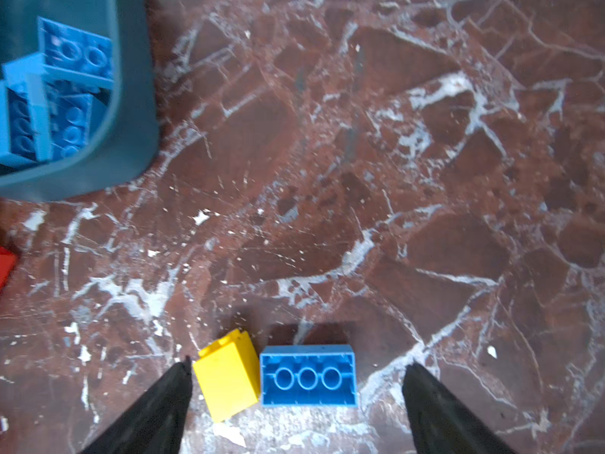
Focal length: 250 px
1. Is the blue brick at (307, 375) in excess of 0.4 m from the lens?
no
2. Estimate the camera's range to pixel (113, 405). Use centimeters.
19.8
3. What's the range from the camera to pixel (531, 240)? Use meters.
0.199
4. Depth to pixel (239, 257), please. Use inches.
8.2
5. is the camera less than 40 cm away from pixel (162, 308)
yes
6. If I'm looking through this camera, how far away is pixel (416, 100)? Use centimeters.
22.0
